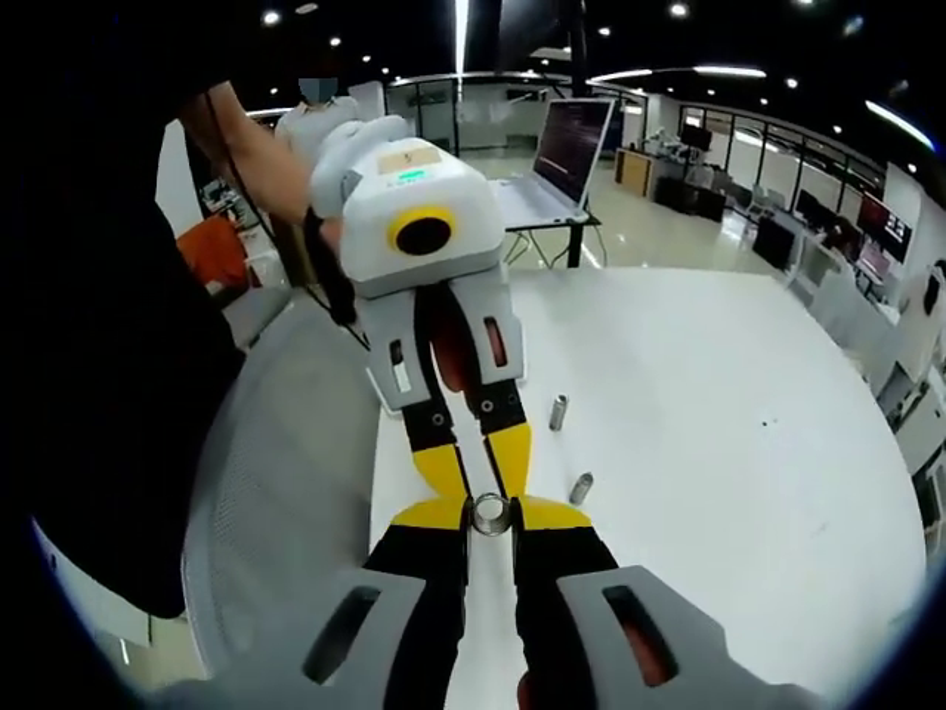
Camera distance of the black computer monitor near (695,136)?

288.5 cm

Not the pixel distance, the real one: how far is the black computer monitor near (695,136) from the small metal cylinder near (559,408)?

514.6 cm

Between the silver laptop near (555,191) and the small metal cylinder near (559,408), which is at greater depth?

the silver laptop

